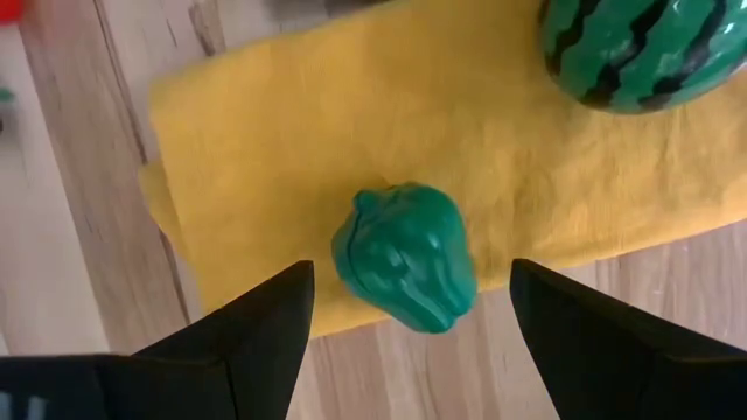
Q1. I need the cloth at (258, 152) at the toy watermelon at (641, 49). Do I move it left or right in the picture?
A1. Right.

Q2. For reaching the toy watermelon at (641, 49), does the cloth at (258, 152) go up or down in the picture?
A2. Up.

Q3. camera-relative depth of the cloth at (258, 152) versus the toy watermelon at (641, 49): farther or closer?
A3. Farther.

